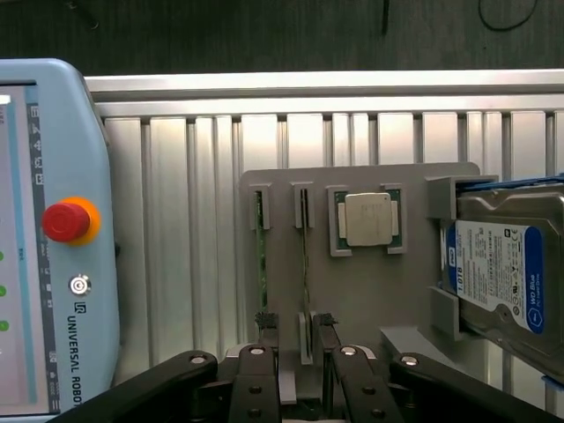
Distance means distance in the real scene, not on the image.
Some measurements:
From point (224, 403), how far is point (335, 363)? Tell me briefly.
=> 3.3 cm
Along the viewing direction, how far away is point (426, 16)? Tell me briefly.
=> About 116.6 cm.
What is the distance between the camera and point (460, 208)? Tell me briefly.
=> Roughly 25.9 cm.
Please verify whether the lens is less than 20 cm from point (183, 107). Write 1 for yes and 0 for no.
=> 0
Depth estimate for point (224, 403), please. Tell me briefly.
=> 9.7 cm.
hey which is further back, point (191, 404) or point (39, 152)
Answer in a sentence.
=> Point (39, 152) is the farther one.
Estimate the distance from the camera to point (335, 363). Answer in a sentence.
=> Its depth is about 10.0 cm.
